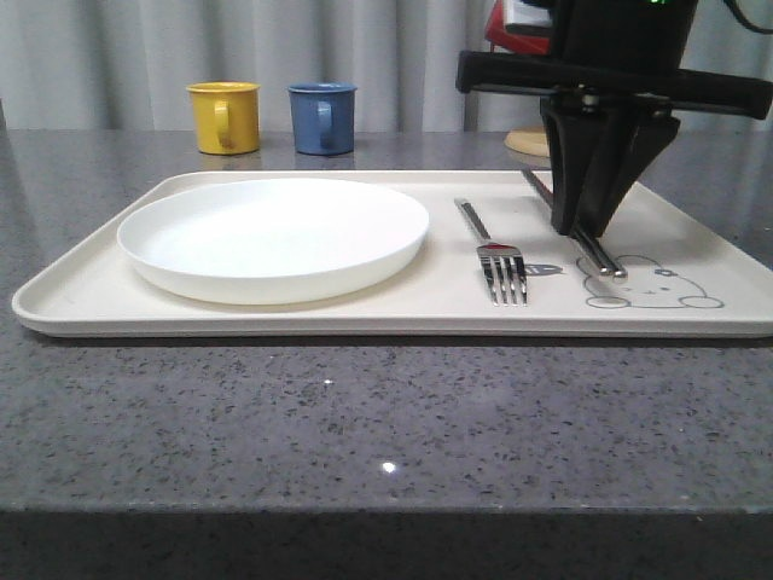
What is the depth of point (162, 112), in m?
0.766
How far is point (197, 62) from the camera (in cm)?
74.8
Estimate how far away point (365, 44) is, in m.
0.728
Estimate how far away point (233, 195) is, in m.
0.432
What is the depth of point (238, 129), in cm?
62.6
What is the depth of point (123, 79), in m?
0.817
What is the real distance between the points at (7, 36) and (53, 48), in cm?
6.0
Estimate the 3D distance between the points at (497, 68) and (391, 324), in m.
0.146
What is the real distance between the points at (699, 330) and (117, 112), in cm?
80.7
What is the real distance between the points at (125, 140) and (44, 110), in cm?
10.8
